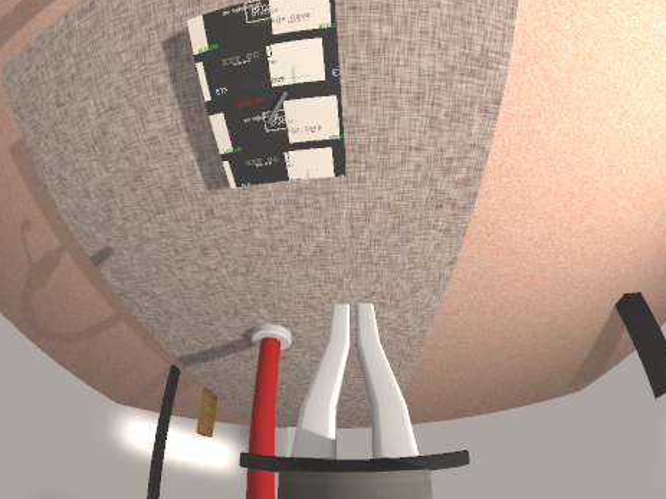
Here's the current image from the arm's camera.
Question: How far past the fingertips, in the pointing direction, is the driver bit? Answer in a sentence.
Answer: Measured along the approach axis, the fingertips are short of the driver bit by 8.2 inches.

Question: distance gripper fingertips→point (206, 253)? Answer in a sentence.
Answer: Point (206, 253) lies roughly 15.2 inches from the fingertips.

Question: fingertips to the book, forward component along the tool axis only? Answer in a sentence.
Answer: The forward offset of the book from the gripper's fingertips along the gripper's pointing direction is 8.3 inches.

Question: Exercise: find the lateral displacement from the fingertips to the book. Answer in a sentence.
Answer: The off-center distance of the book from the gripper centerline is 3.6 inches left.

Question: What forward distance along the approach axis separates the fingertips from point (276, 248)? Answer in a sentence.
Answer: Counting only the direction the gripper points, point (276, 248) is ahead of the jaw tips by 9.5 inches.

